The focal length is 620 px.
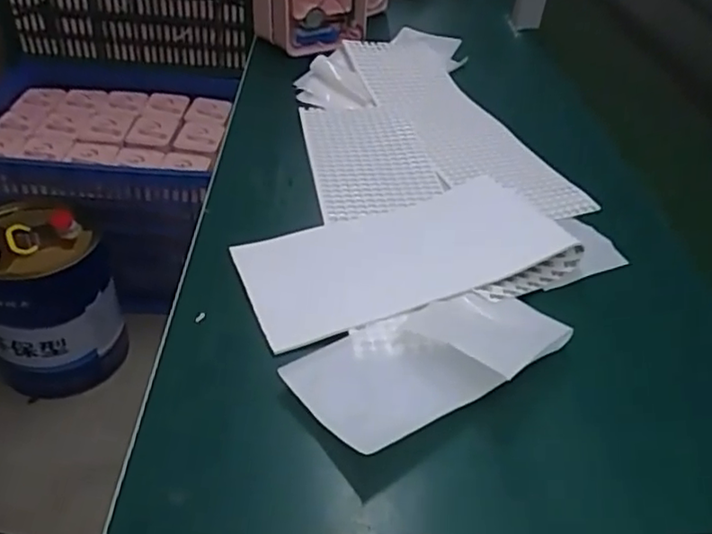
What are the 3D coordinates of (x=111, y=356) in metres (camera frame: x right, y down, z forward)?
(-0.484, 0.177, 1.245)

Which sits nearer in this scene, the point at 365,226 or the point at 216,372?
the point at 216,372

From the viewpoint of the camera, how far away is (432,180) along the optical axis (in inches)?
23.94

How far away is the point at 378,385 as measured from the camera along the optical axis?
1.314 feet

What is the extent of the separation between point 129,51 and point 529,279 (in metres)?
1.244

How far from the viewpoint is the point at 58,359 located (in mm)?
1174

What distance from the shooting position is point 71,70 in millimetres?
1425

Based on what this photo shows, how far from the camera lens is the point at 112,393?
4.142 feet

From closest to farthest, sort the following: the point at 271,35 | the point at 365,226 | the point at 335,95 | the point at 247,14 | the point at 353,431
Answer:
the point at 353,431 → the point at 365,226 → the point at 335,95 → the point at 271,35 → the point at 247,14

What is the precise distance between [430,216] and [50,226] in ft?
2.762

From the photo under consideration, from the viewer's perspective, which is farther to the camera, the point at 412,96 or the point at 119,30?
the point at 119,30

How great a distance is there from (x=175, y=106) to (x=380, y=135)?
897 millimetres

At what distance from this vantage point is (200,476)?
36.2 cm

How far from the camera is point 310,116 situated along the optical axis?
0.708m

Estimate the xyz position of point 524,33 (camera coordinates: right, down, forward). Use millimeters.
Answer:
(253, -349, 927)

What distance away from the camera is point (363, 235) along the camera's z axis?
1.796 feet

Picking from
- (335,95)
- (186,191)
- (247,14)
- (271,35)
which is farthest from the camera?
(247,14)

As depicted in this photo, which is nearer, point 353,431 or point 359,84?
point 353,431

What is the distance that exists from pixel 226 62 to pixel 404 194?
1.027 meters

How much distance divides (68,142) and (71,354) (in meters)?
0.437

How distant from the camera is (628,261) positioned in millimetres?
535

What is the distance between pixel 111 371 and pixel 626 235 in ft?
3.441

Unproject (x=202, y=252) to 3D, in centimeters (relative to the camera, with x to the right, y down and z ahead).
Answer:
(-12.5, -1.2, 51.3)
